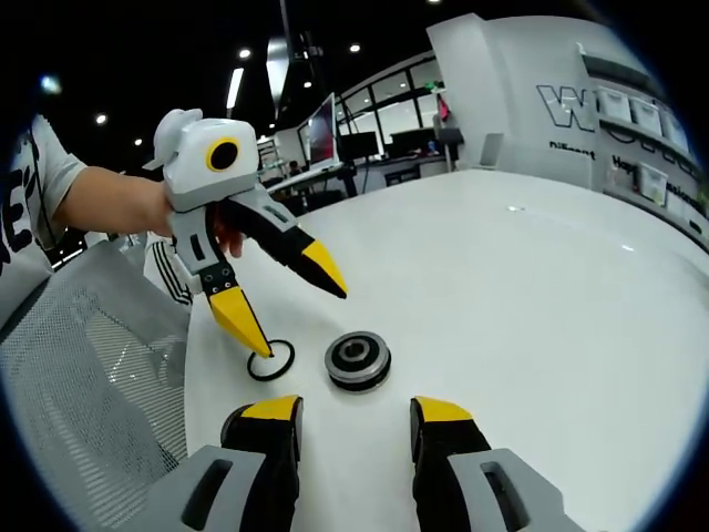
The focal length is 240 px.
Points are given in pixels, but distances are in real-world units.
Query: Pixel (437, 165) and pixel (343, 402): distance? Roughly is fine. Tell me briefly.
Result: The distance separating pixel (437, 165) and pixel (343, 402) is roughly 246 cm.
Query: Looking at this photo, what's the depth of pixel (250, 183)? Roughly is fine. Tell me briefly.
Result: The camera is separated from pixel (250, 183) by 17 cm.
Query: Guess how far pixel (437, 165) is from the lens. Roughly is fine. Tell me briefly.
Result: The distance between the lens and pixel (437, 165) is 208 cm.
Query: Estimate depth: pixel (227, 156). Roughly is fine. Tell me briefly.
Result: The camera sees pixel (227, 156) at a depth of 14 cm.
